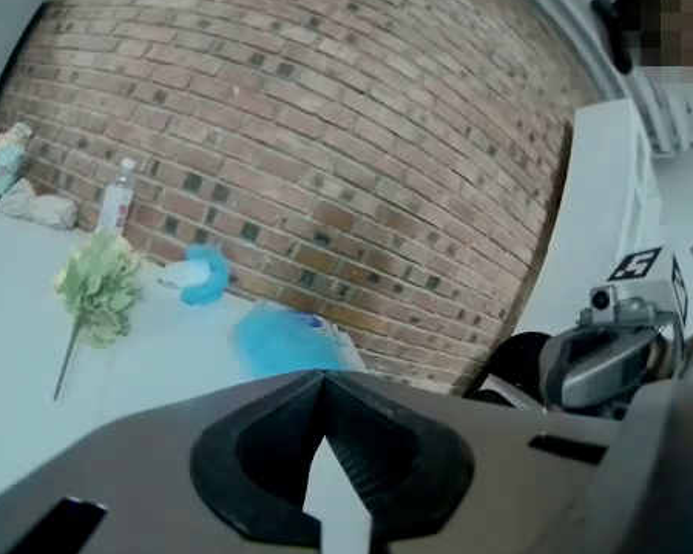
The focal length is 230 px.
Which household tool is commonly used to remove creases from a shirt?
A clothes iron.

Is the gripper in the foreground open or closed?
It appears closed.

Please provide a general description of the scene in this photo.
The photo shows a white surface against a brick wall, with a leafy stem, a clear plastic bottle and some blue items resting on it. Black gripper fingers are visible in the foreground. On the right, there is another mechanical device with a small camera and a black-and-white marker.

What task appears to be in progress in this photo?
A gripper appears to be positioned to handle items on a white surface, although the exact task is not clear.

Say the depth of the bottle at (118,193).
around 35 cm

